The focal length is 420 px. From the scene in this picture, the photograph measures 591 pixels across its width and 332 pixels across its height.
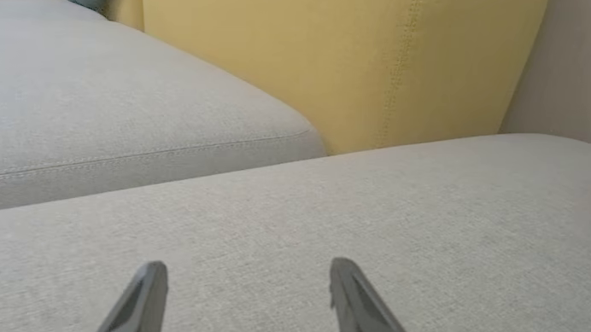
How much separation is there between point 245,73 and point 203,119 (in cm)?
35.1

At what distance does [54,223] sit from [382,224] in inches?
8.45

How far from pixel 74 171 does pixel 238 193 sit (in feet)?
0.75

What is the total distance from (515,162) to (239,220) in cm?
31.3

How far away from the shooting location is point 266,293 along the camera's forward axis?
0.20m

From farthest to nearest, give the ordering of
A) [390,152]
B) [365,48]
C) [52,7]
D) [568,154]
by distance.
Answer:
1. [52,7]
2. [365,48]
3. [568,154]
4. [390,152]

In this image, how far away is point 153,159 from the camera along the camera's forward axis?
0.48 m

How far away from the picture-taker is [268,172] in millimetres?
369

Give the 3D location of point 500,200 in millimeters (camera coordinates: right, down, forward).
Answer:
(156, 28, 338)

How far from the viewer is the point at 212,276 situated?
0.21 m

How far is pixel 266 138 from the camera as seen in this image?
57.7cm

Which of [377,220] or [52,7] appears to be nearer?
[377,220]

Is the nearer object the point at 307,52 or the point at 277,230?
the point at 277,230

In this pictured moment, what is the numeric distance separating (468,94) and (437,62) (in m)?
0.09

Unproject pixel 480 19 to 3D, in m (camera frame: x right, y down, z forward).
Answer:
(0.244, -0.192, 0.621)

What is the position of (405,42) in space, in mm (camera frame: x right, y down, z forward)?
(140, -158, 593)

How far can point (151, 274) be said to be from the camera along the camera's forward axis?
0.09 meters

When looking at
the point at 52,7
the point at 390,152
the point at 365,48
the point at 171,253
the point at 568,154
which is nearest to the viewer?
the point at 171,253

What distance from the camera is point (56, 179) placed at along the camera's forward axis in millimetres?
420

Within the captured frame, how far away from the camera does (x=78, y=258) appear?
0.703 ft

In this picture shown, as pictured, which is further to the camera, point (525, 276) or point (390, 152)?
point (390, 152)

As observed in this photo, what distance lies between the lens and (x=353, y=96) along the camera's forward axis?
25.67 inches

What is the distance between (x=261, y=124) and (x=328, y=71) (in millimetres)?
158
